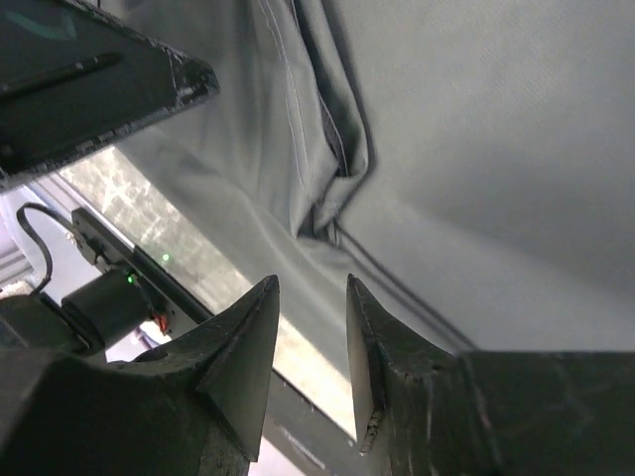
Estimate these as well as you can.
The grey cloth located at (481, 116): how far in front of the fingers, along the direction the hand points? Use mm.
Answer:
47 millimeters
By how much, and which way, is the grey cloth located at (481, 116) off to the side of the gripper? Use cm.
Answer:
Right 6.4 centimeters
